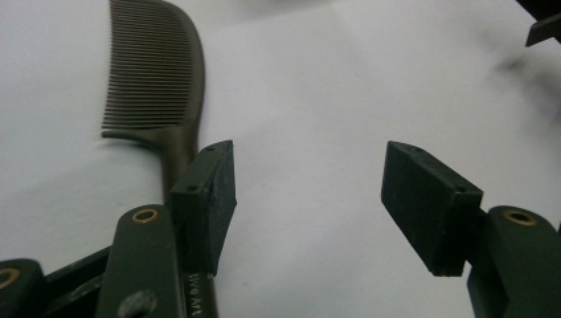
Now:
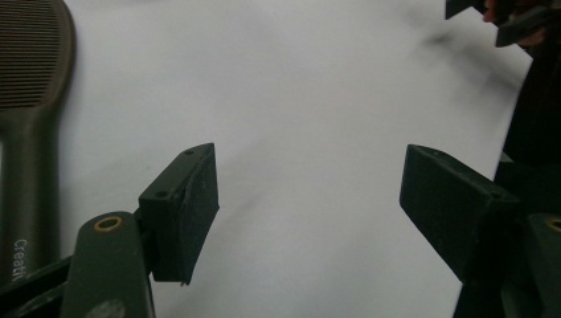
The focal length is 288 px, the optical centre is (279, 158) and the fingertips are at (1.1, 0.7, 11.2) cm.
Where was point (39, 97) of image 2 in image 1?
[182, 115]
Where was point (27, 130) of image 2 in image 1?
[178, 145]
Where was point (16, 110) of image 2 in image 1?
[169, 127]
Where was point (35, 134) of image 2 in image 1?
[183, 149]
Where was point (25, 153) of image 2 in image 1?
[180, 167]
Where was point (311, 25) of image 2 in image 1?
[393, 48]
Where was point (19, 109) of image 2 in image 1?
[170, 125]
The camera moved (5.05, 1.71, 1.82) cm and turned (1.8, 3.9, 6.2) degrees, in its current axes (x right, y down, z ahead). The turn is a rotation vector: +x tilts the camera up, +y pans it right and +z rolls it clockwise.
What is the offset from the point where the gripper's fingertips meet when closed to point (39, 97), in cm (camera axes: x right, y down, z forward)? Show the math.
Same point in image 1: (182, 115)
Lens distortion: small
With the camera's turn undone = (182, 115) rotated by (-1.8, -3.9, -6.2) degrees = (156, 135)
Disparity in x = 156 - 39 = 117 px
Pixels from centre = 156 - 279 = -123 px
Depth = (focal length * move right - pixels from centre * move ahead) / disparity = (288 * 5.05 - (-123) * 1.82) / 117 = (1454.4 - (-223.86)) / 117 = 1678.26 / 117 = 14.3 cm
Right of the camera: about -12.1 cm
Down from the camera: about -3.1 cm
Offset = (right, down, depth) - fingertips = (-12.1, -3.1, 14.3) - (1.1, 0.7, 11.2) = (-13.2, -3.8, 3.1) cm
Would the fingertips close on that exact spot? no
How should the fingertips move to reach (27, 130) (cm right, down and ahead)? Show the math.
Same point in image 1: (178, 145)
Lens distortion: small
With the camera's turn undone = (178, 145) rotated by (-1.8, -3.9, -6.2) degrees = (155, 166)
Disparity in x = 155 - 27 = 128 px
Pixels from centre = 155 - 279 = -124 px
Depth = (focal length * move right - pixels from centre * move ahead) / disparity = (288 * 5.05 - (-124) * 1.82) / 128 = (1454.4 - (-225.68)) / 128 = 1680.08 / 128 = 13.1 cm
Right of the camera = (x - centre x) * depth / focal length = (27 - 279) * 13.1 / 288 = -11.5 cm
Down from the camera = (y - centre y) * depth / focal length = (130 - 158) * 13.1 / 288 = -1.3 cm
Offset = (right, down, depth) - fingertips = (-11.5, -1.3, 13.1) - (1.1, 0.7, 11.2) = (-12.6, -2.0, 1.9) cm
Would the fingertips close on that exact spot? no
